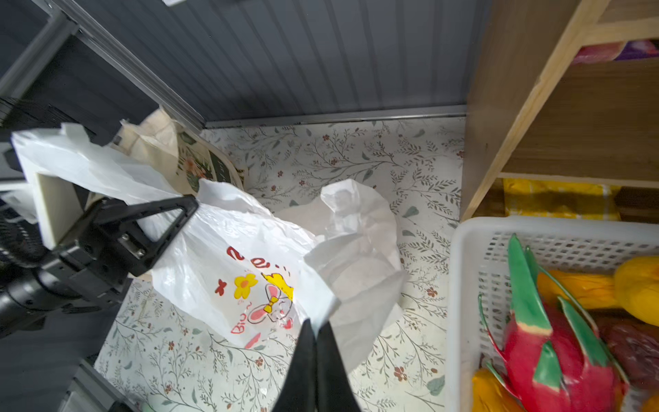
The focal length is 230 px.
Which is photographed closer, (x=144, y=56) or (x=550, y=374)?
(x=550, y=374)

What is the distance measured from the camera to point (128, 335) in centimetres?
59.8

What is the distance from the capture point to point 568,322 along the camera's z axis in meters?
0.248

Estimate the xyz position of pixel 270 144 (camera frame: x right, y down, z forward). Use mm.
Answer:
(-134, -151, 657)

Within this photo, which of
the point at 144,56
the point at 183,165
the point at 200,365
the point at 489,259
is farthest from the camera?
the point at 144,56

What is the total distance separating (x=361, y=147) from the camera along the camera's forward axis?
536 millimetres

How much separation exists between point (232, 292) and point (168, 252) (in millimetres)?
82

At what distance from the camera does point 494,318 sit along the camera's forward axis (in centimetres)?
33.4

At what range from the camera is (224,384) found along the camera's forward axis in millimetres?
454

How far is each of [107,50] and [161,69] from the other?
0.384 ft

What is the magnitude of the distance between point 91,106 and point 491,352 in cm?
96.9

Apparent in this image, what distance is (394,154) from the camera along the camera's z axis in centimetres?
49.7

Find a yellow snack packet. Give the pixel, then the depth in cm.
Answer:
[556, 199], 32.6 cm

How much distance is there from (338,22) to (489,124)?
314 millimetres

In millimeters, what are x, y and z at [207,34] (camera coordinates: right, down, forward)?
(-244, -347, 514)

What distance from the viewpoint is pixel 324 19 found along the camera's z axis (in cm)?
41.9

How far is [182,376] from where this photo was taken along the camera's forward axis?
19.51 inches

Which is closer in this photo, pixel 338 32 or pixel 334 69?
pixel 338 32
